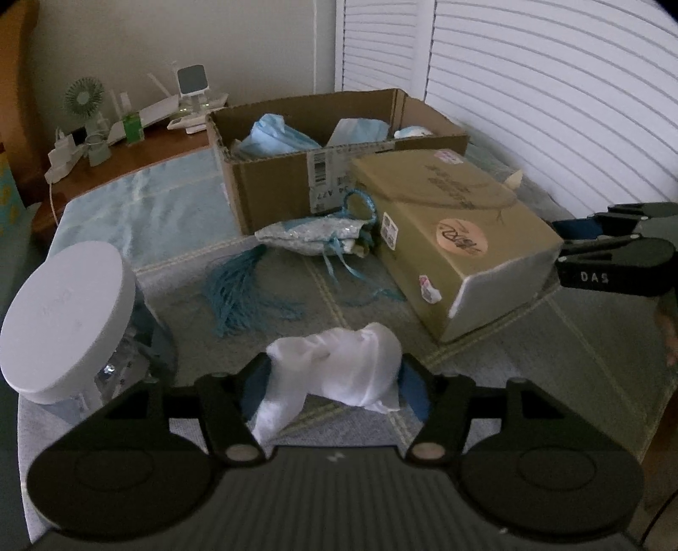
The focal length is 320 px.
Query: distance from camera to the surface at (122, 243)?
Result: 9.6 inches
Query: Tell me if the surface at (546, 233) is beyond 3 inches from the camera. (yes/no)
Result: Yes
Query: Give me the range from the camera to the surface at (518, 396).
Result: 2.9 inches
